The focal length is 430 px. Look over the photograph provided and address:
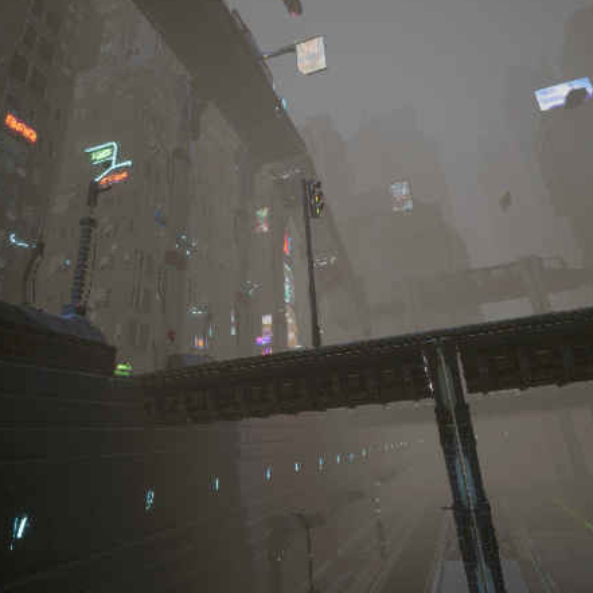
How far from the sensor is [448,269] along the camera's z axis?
75.9m

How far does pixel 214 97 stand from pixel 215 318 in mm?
22816

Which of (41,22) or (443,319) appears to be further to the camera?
(443,319)

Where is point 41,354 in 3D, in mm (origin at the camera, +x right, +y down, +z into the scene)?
(-8995, 1912, 16009)

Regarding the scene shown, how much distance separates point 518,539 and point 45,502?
142 feet

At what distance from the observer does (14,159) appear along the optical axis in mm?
26246

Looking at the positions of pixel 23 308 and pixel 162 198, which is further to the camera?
pixel 162 198

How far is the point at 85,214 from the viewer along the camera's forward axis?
121 ft

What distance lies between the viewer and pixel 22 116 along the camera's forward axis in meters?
27.1

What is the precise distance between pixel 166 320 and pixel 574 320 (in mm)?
23591

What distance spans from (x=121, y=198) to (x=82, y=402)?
25.6 meters

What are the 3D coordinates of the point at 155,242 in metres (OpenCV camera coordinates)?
(-12.14, -4.89, 37.55)

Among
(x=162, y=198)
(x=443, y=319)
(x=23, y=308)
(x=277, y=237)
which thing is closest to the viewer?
(x=23, y=308)

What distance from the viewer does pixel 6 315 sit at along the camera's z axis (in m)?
14.8

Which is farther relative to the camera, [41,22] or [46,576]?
[41,22]

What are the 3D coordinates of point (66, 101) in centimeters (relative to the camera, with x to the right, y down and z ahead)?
(-1776, -1527, 3266)

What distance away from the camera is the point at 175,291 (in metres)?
30.6

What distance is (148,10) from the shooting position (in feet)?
96.3

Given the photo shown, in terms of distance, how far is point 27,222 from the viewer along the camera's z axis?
28.6 m

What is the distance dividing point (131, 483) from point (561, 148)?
8600cm

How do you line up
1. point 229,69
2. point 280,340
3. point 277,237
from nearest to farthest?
point 229,69 → point 280,340 → point 277,237

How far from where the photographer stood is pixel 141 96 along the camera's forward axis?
40.8 meters

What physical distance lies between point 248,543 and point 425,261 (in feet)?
202
